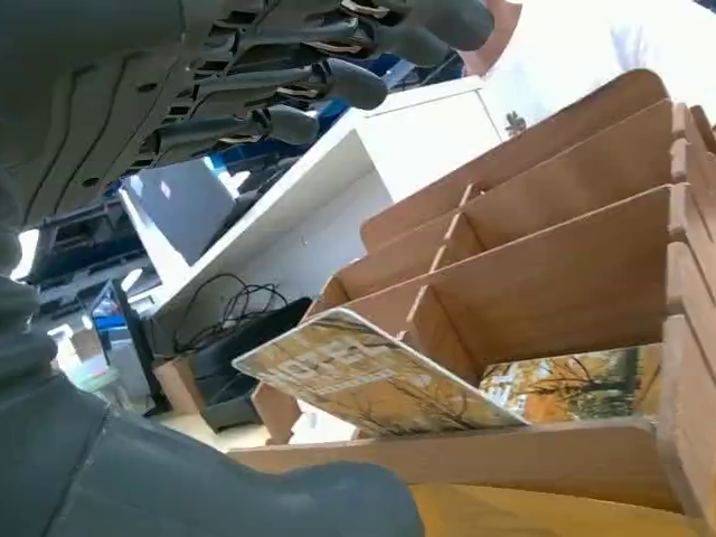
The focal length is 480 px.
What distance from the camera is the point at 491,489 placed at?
0.108 metres

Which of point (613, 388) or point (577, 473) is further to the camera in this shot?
point (613, 388)

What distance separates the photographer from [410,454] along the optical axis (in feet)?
0.401

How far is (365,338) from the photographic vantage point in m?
0.100

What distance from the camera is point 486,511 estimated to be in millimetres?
111

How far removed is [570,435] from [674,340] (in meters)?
0.028

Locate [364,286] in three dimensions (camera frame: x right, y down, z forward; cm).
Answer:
(0.4, 1.1, 28.7)

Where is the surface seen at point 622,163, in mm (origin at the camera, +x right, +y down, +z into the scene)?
(100, -40, 177)

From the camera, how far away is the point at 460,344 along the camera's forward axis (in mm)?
192

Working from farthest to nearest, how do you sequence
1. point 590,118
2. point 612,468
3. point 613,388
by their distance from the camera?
point 590,118 > point 613,388 > point 612,468

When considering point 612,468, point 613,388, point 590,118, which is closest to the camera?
point 612,468

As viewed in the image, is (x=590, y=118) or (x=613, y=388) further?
(x=590, y=118)

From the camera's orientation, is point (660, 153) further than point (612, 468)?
Yes

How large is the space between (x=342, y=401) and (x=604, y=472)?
6.4 cm

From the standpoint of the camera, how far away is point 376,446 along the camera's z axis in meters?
0.132

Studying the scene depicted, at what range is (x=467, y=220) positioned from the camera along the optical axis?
22.4cm

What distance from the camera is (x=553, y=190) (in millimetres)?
197

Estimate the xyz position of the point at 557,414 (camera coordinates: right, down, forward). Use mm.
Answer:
(59, 43, 137)

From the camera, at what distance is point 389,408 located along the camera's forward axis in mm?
119

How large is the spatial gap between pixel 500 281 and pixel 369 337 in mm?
88

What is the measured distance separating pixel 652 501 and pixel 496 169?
18.0cm

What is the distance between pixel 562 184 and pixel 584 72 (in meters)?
0.621

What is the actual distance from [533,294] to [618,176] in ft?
0.198
